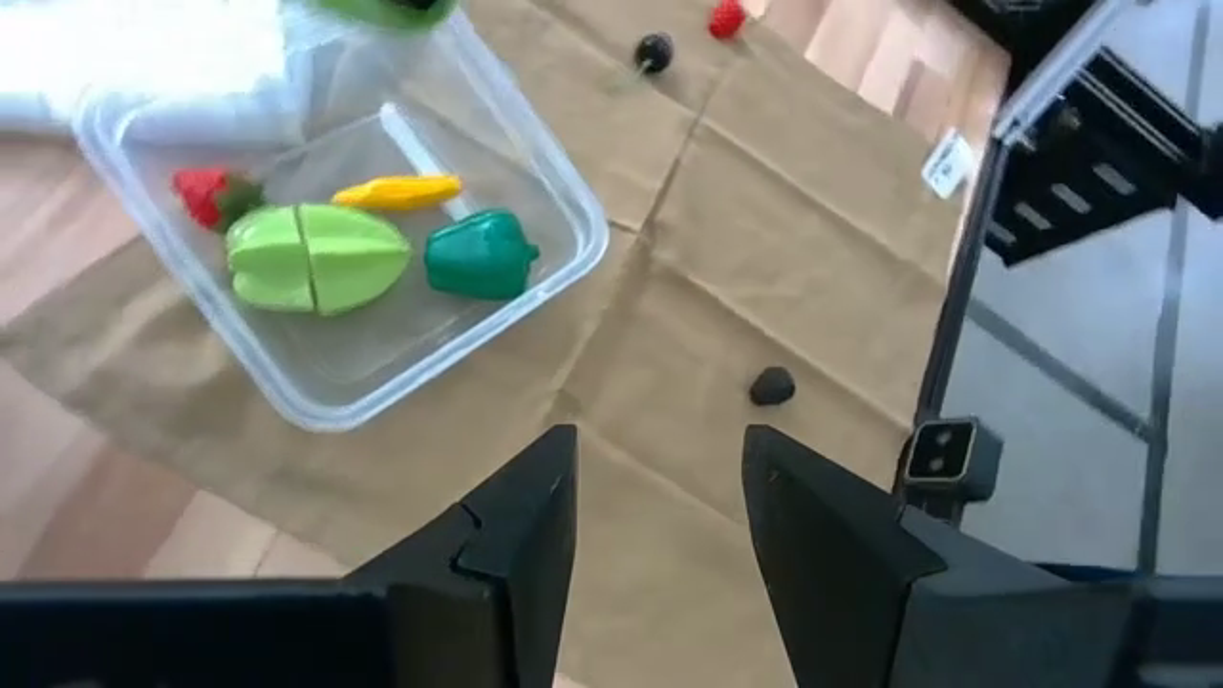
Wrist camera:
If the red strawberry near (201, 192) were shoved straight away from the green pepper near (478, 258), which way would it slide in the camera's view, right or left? left
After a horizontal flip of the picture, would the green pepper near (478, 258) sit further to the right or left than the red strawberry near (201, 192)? left
